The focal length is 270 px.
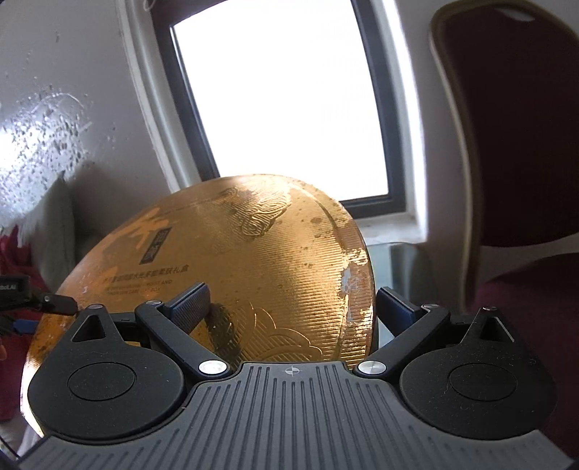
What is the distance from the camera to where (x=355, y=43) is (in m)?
0.447

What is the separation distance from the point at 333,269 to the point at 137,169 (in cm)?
57.2

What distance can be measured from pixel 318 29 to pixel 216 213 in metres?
0.488

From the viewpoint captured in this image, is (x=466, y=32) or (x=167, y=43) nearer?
(x=466, y=32)

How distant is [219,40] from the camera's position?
0.475 meters

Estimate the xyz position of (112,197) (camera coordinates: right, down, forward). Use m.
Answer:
(-0.473, -0.097, 0.575)

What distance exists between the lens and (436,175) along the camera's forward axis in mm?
418

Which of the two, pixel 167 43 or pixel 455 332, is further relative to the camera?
pixel 167 43

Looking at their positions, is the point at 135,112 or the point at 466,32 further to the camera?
the point at 135,112

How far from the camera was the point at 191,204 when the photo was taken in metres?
0.226

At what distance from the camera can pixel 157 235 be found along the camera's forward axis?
211mm

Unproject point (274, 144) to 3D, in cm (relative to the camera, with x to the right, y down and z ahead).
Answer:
(-5.0, -20.5, 59.2)

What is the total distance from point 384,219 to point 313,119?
27.5 centimetres

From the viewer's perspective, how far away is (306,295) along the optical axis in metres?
0.120

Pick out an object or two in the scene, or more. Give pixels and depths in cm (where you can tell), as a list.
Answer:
- dark red chair [518,145]: 29.5 cm
- bright window [285,97]

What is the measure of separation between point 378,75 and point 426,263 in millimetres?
383

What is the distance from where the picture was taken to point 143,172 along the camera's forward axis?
20.78 inches

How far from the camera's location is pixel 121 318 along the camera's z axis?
3.20 inches
